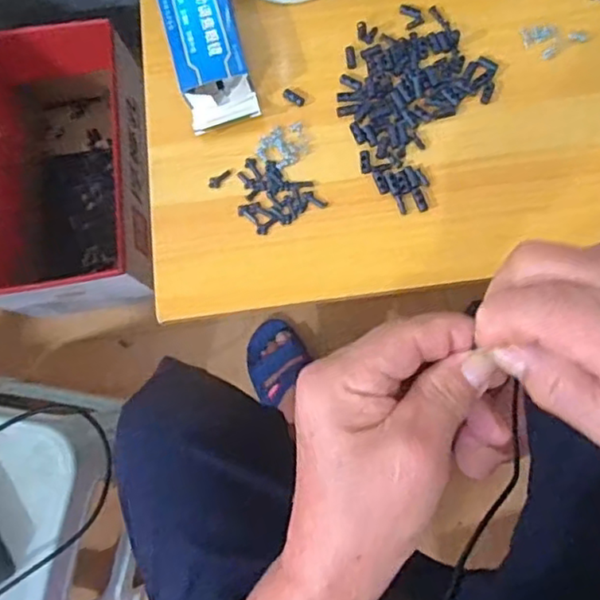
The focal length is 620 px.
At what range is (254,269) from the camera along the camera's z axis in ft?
1.604

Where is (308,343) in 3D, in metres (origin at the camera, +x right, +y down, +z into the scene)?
(0.016, 0.063, 0.971)

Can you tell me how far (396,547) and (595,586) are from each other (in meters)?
0.280

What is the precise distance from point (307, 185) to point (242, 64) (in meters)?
0.109

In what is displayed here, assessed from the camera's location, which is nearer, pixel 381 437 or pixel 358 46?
pixel 381 437

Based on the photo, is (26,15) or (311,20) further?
(26,15)

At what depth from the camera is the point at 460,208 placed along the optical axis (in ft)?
1.565

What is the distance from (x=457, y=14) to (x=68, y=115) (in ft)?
2.475

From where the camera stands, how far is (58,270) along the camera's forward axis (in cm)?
102.7

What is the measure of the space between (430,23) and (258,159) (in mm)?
186

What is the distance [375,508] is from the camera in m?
0.239

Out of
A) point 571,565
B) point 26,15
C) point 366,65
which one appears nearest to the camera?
point 571,565

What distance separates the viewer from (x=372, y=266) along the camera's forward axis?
0.482 meters

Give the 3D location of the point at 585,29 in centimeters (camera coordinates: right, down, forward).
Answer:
(24.2, -22.9, 48.7)

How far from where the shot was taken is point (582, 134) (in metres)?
0.478

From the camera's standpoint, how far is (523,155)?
0.479m

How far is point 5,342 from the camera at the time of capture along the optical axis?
1046 millimetres

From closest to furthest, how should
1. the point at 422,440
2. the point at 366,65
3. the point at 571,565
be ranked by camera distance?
1. the point at 422,440
2. the point at 571,565
3. the point at 366,65

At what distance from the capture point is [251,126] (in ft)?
1.656

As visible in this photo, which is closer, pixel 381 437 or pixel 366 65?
pixel 381 437

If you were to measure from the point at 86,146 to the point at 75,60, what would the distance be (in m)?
0.140

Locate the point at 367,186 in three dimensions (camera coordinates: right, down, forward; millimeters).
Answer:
(55, -92, 485)

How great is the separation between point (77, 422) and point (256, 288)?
0.363m
